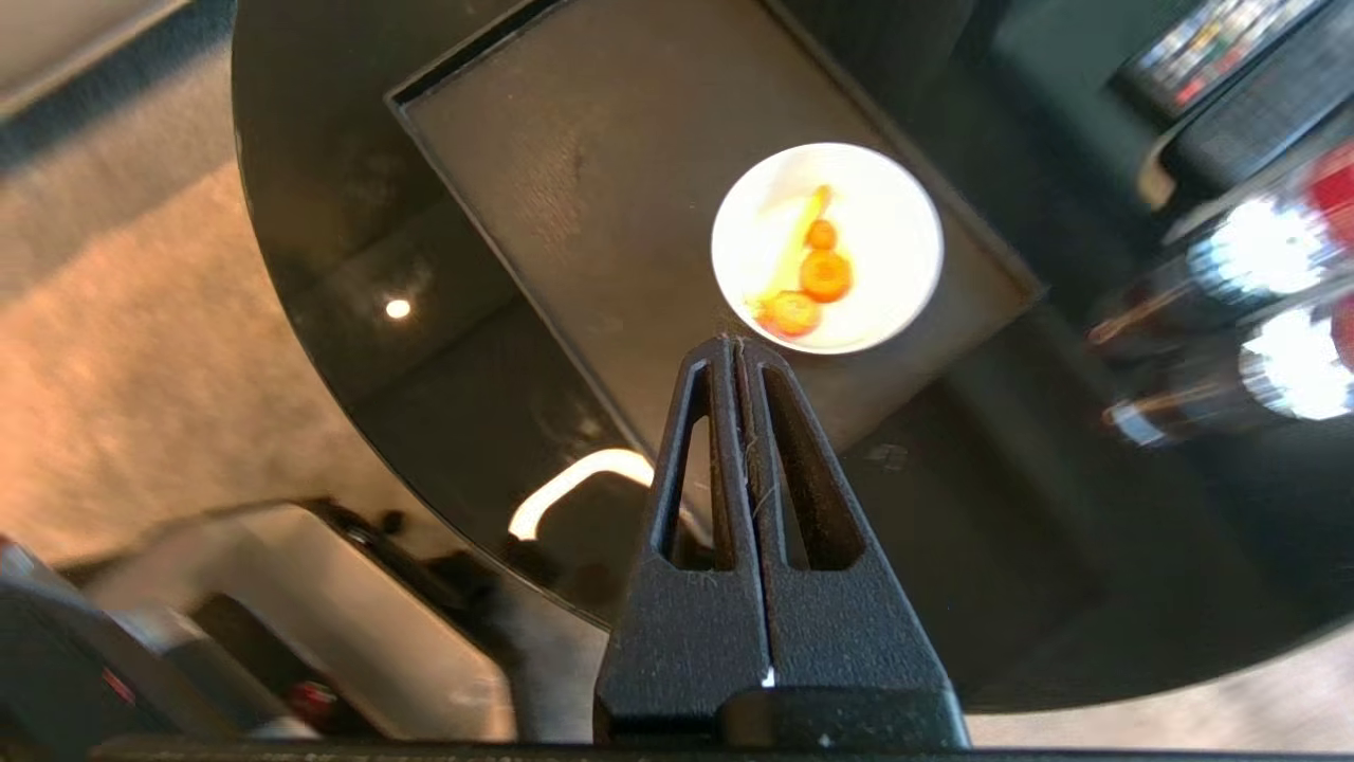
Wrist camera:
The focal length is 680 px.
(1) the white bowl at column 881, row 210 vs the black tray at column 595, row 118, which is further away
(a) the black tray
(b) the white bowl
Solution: a
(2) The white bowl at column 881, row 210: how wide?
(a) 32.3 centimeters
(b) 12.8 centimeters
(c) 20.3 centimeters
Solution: b
